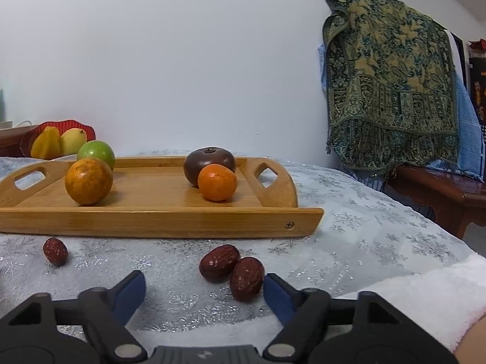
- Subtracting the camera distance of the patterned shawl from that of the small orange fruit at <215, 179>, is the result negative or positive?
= negative
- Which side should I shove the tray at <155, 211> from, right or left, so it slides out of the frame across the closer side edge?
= right
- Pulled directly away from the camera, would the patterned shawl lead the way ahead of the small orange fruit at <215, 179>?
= yes
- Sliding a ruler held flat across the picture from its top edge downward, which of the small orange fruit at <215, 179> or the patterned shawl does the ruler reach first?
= the patterned shawl
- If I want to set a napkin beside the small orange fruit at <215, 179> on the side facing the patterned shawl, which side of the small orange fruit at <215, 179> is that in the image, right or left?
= right
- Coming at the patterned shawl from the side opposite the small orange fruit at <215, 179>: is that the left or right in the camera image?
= right
